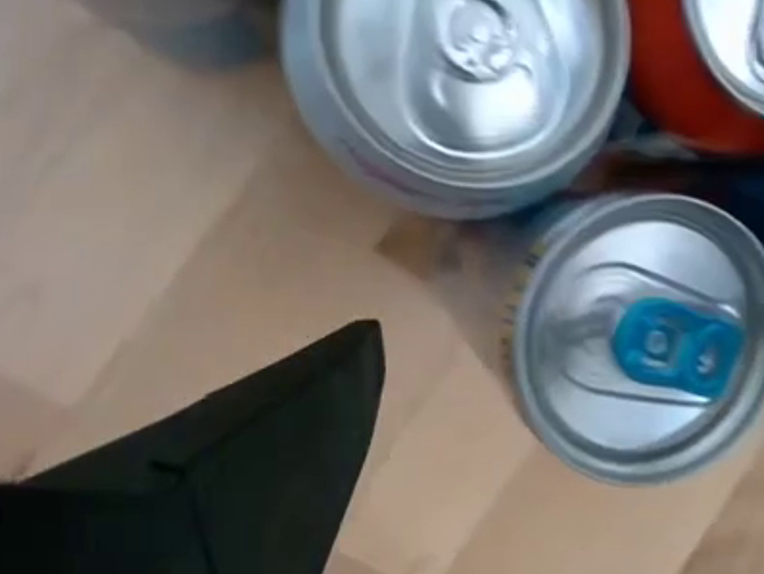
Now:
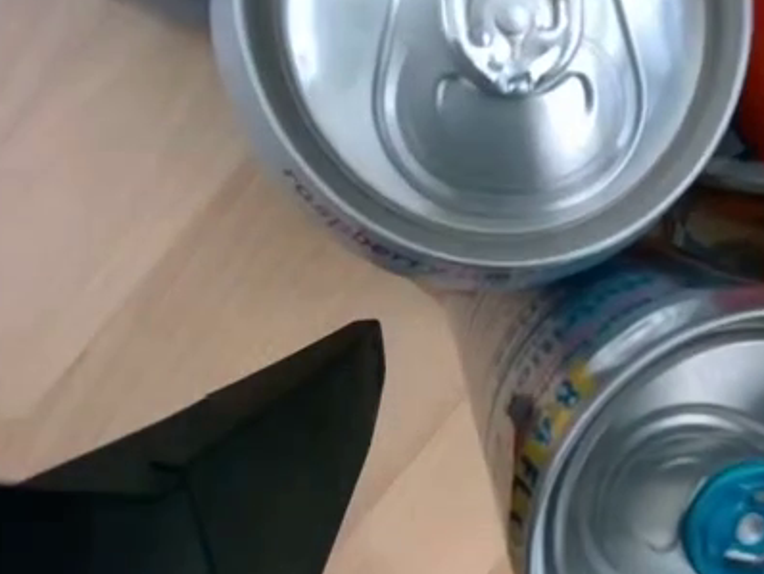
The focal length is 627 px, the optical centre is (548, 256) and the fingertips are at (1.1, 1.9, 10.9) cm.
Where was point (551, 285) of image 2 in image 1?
[513, 216]
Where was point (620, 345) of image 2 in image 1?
[559, 227]
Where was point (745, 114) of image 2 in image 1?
[638, 93]
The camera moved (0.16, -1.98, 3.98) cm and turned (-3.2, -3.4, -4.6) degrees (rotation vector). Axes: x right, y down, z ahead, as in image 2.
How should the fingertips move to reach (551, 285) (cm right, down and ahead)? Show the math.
Match in image 1: (513, 216)
Lens distortion: small
Corrected for the turn = (513, 216) rotated by (3.2, 3.4, 4.6) degrees = (555, 180)
Shift in y = 180 - 285 = -105 px
Pixels from centre = 180 - 256 = -76 px
Depth = (focal length * move down - pixels from centre * move ahead) / shift = (627 * (-1.98) - (-76) * 3.98) / (-105) = (-1241.46 - (-302.48)) / (-105) = -938.98 / (-105) = 8.9 cm
Right of the camera = (x - centre x) * depth / focal length = (551 - 548) * 8.9 / 627 = 0.0 cm
Down from the camera = (y - centre y) * depth / focal length = (285 - 256) * 8.9 / 627 = 0.4 cm
Offset = (right, down, depth) - fingertips = (0.0, 0.4, 8.9) - (1.1, 1.9, 10.9) = (-1.1, -1.5, -2.0) cm
Between the fingers? no
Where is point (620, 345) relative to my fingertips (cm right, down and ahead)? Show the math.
Match in image 1: (559, 227)
Lens distortion: small
Corrected for the turn = (559, 227) rotated by (3.2, 3.4, 4.6) degrees = (600, 194)
Shift in y = 194 - 345 = -151 px
Pixels from centre = 194 - 256 = -62 px
Depth = (focal length * move down - pixels from centre * move ahead) / shift = (627 * (-1.98) - (-62) * 3.98) / (-151) = (-1241.46 - (-246.76)) / (-151) = -994.7 / (-151) = 6.6 cm
Right of the camera = (x - centre x) * depth / focal length = (620 - 548) * 6.6 / 627 = 0.8 cm
Down from the camera = (y - centre y) * depth / focal length = (345 - 256) * 6.6 / 627 = 0.9 cm
Offset = (right, down, depth) - fingertips = (0.8, 0.9, 6.6) - (1.1, 1.9, 10.9) = (-0.3, -1.0, -4.3) cm
Between the fingers? no
